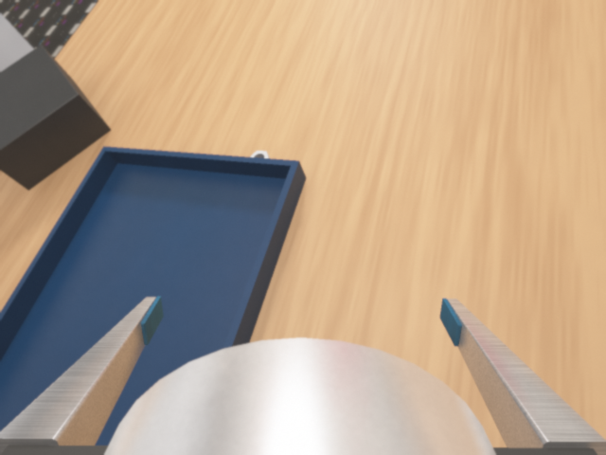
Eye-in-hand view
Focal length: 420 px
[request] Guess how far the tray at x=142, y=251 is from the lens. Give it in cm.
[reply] 27.7 cm
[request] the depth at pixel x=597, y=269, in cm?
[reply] 20.2 cm
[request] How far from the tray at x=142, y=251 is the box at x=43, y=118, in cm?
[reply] 13.9 cm
